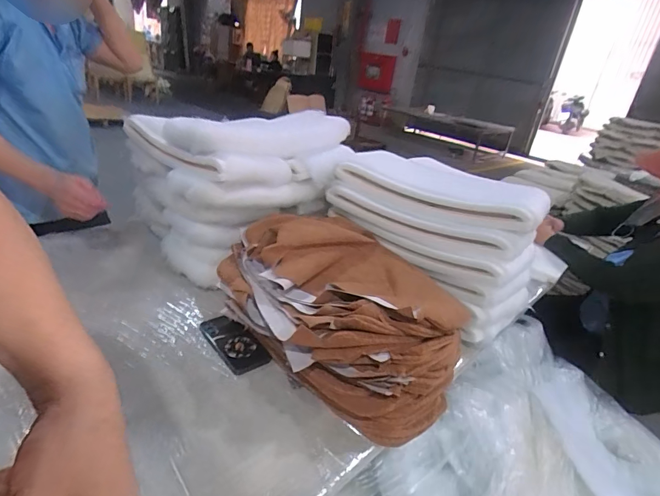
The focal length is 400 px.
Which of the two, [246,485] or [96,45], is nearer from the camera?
[246,485]

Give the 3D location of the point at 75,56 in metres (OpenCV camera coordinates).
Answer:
(-0.674, -0.508, 1.050)

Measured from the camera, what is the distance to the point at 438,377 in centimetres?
64.6

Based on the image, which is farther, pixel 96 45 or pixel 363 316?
pixel 96 45

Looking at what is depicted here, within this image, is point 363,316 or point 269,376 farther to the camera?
point 269,376

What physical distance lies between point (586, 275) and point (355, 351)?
1.035m

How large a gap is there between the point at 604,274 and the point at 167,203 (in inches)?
51.11

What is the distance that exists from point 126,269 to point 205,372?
426mm

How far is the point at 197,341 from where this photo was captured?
2.598 feet

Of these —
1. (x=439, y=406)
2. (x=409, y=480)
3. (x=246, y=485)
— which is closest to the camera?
(x=246, y=485)

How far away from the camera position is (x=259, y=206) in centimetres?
91.3

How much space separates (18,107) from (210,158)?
0.517 metres

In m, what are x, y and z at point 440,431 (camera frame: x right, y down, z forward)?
(0.243, 0.403, 0.871)

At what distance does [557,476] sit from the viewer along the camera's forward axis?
33.37 inches

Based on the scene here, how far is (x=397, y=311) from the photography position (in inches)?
24.08

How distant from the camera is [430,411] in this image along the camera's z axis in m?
0.712

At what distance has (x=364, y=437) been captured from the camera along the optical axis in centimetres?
65.8

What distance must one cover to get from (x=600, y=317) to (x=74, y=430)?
147.9 centimetres

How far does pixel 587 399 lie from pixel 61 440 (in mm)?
1306

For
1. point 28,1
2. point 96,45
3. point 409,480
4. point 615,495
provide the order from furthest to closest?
point 96,45 → point 28,1 → point 615,495 → point 409,480

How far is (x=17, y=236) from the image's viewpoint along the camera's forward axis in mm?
291

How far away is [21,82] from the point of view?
0.933 meters

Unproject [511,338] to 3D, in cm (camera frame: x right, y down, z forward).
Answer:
(51.5, 25.7, 112.2)
